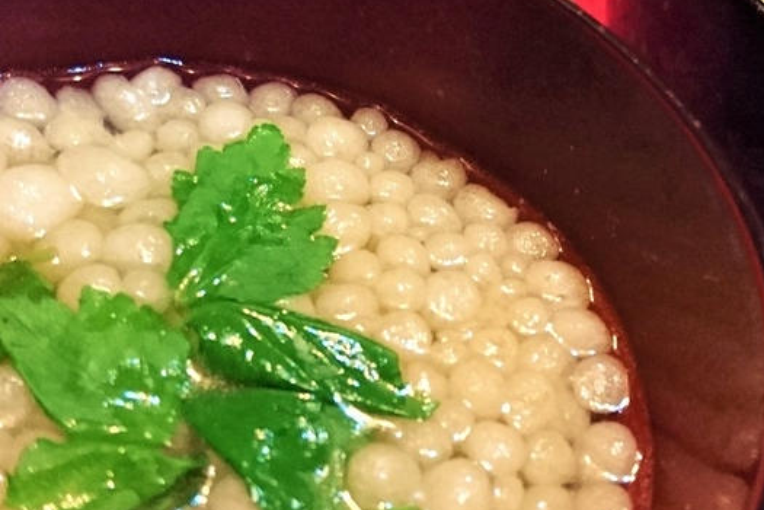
**Measure the parsley-like green garnish at 304,359 for me, longest side. In centimetres, please.**
About 2.5 cm, I think.

**Depth to the parsley-like green garnish at 304,359, please. In centimetres, please.**
It's about 16.2 cm away.

